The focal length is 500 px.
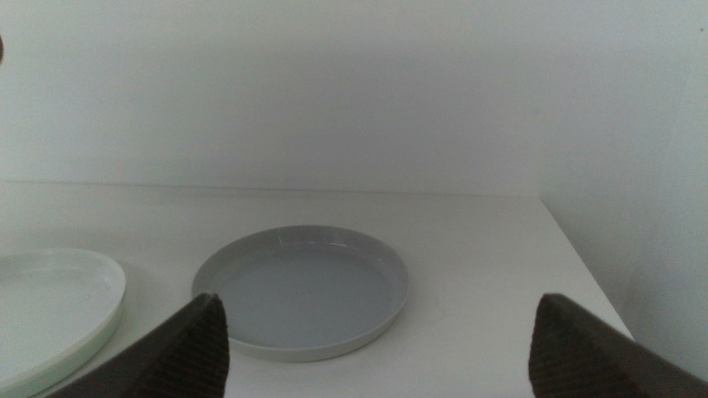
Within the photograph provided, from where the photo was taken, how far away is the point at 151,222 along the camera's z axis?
56.8cm

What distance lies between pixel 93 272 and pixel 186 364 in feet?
1.358

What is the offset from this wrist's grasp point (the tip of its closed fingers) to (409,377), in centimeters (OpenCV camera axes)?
(3.7, 9.3, 23.6)

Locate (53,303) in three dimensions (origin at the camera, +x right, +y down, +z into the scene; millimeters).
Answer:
(-246, 86, 421)

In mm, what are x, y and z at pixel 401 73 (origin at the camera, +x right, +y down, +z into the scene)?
(64, -151, 590)

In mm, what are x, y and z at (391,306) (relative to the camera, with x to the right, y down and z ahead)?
(38, 90, 427)

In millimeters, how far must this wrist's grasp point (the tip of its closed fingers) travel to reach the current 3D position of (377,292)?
333

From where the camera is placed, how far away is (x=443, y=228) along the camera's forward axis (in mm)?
574

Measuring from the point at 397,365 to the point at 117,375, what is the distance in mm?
309

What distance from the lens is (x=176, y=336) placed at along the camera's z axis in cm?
9.3

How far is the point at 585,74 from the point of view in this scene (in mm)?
580

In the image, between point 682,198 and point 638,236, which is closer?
point 682,198

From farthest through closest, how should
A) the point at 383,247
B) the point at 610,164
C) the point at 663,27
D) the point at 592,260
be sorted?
1. the point at 592,260
2. the point at 610,164
3. the point at 663,27
4. the point at 383,247

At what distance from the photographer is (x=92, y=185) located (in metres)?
0.662

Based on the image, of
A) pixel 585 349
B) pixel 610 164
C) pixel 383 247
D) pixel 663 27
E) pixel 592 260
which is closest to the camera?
pixel 585 349

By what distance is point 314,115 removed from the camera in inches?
24.26

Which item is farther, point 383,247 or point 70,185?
point 70,185

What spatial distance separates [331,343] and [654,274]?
1.500 feet

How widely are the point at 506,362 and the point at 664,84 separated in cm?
41.2

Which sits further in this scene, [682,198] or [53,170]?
[53,170]

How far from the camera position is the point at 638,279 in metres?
0.658

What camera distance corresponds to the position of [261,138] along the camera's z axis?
0.631 metres

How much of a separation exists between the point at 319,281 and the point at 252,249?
0.261ft

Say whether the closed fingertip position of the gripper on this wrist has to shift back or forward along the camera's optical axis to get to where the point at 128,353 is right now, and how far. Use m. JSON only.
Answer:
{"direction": "back", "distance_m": 0.031}

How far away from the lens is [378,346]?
1.260 feet

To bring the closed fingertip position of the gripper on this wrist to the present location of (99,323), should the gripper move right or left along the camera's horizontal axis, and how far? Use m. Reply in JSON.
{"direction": "left", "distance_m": 0.191}

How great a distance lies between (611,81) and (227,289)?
48.6cm
